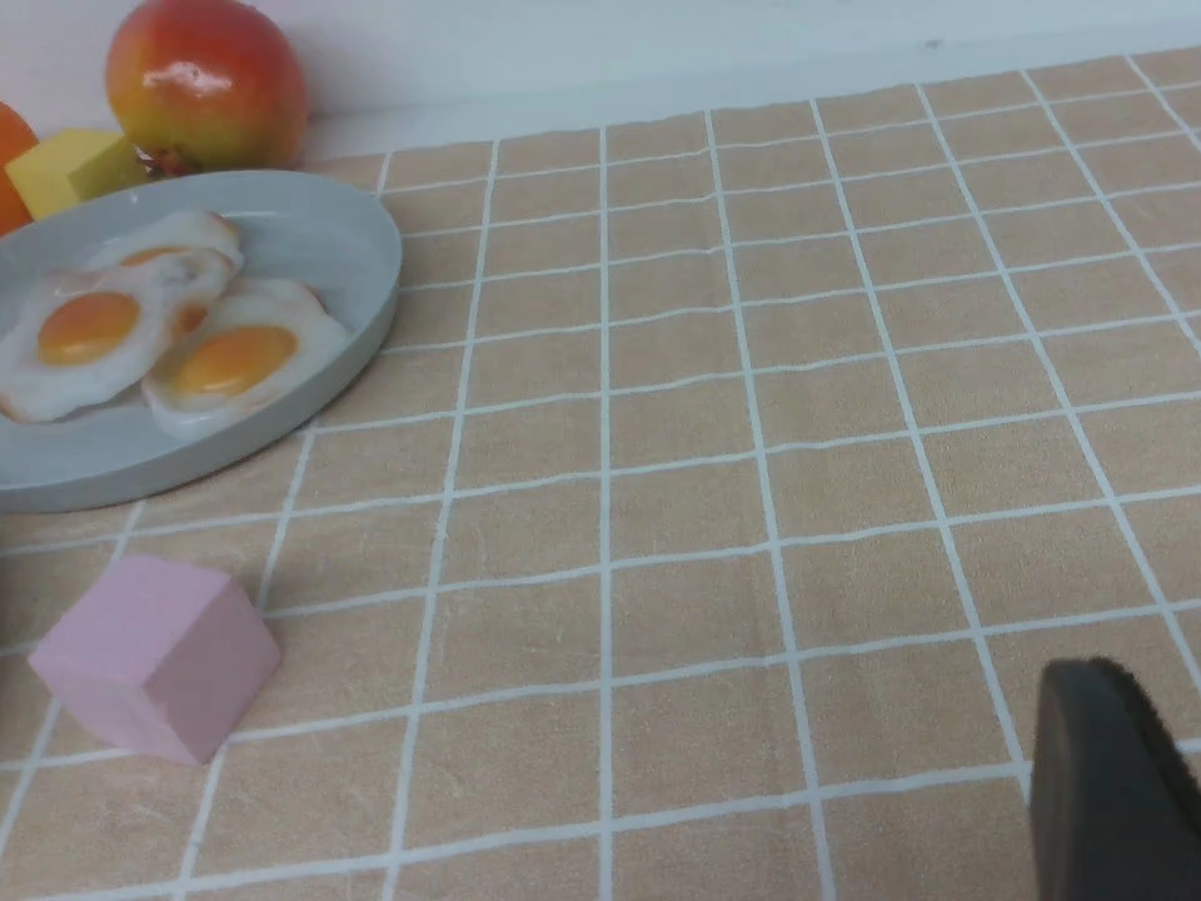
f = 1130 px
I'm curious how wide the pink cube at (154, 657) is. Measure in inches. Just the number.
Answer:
1.9
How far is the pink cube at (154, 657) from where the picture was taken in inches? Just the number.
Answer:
10.3
